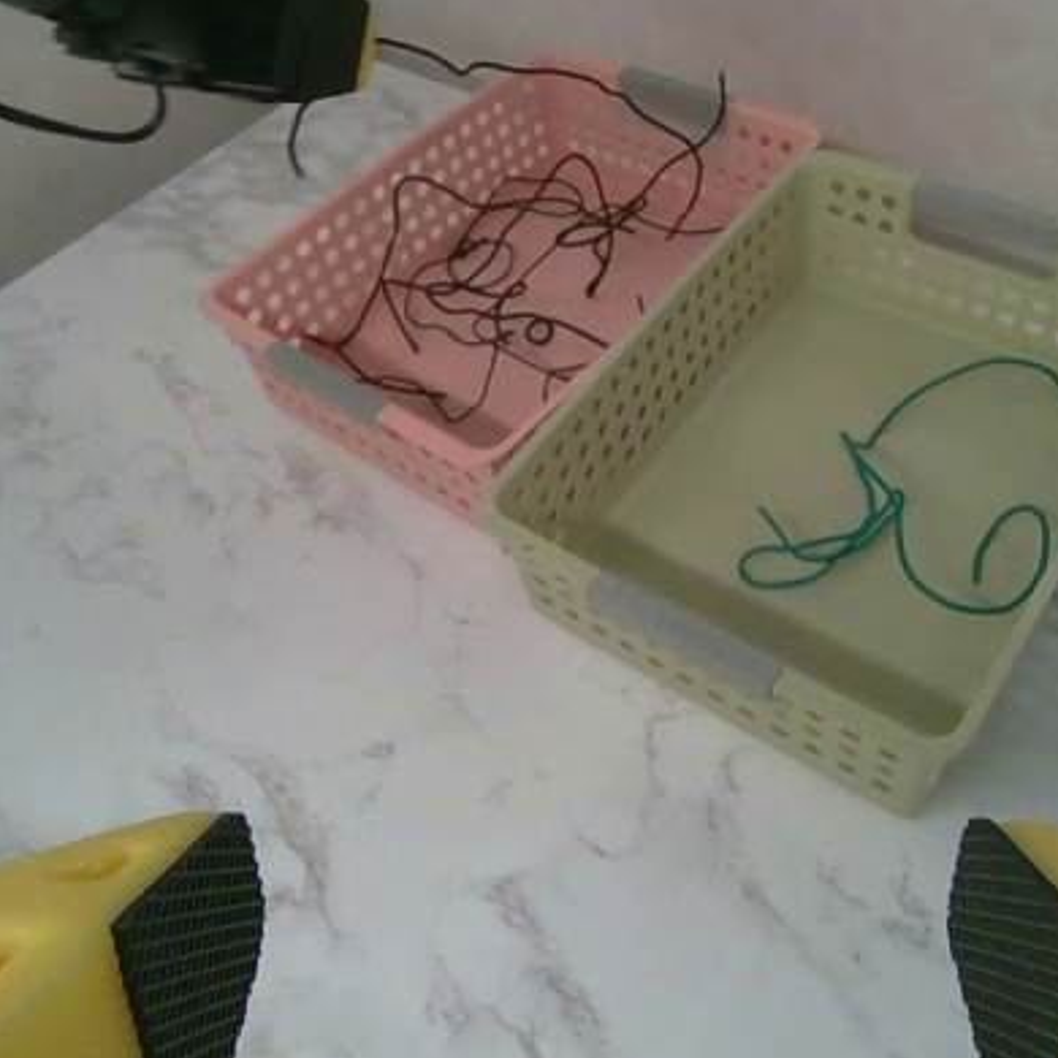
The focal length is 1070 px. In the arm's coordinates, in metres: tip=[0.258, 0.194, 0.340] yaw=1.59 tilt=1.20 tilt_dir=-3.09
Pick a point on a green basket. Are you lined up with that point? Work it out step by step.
Green basket: at (682, 617)
Where the gripper would land if lowered straight down: below the image
Error right in the image ≈ 0.005 m
Error up in the image ≈ 0.189 m
Image right, in the arm's axes = (cos(yaw), sin(yaw)) = (cos(1.59), sin(1.59)) = (-0.019, 1.000)
Image up, in the arm's axes = (-sin(yaw), cos(yaw)) = (-1.000, -0.019)
Move = error right × image right + error up × image up = 0.005 × (-0.019, 1.000) + 0.189 × (-1.000, -0.019) = (-0.189, 0.001) m
Goal = tip + move = (0.258, 0.194) + (-0.189, 0.001) = (0.069, 0.195) m
Length of the move = √((-0.189)² + 0.001²) = 0.189 m
Lined up (within 0.02 m)? 0.189 ≥ 0.02, so no
